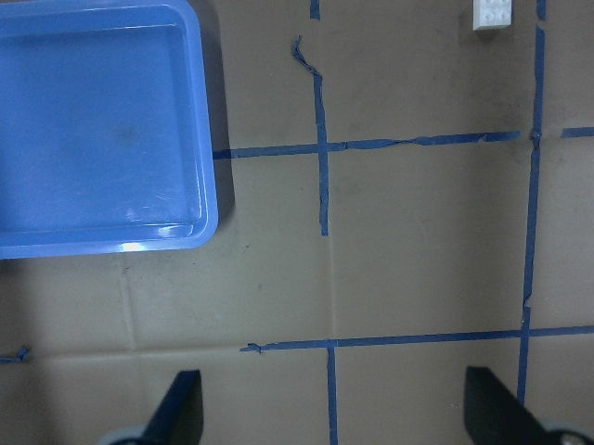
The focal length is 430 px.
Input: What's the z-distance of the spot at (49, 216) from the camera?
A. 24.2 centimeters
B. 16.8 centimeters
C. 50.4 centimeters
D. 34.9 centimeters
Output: C
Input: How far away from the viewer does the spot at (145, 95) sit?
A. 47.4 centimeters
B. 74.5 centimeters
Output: A
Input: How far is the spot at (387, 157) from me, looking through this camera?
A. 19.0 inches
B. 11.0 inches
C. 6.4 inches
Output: A
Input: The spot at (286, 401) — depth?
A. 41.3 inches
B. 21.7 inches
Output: B
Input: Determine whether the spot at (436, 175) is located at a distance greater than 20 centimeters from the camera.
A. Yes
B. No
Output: A
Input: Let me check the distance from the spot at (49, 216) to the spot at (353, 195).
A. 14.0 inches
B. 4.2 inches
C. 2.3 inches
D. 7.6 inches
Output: A
